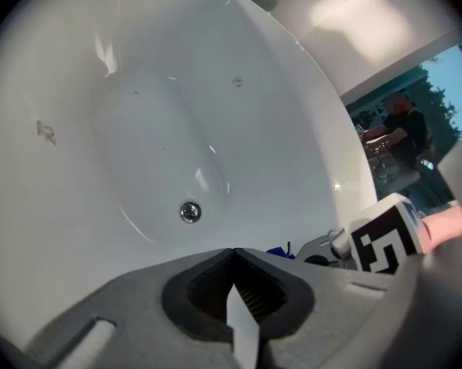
As the crow flies, the spot at [200, 233] to the drain at [188, 212] is 80 mm.
Measured from the camera, the spot at [123, 148] sits behind the spot at [326, 201] by 63 mm.
The drain at [188, 212] has a depth from the camera of 374 mm.
Between the spot at [282, 184] and the spot at [205, 238], the object deeper in the scene is the spot at [205, 238].
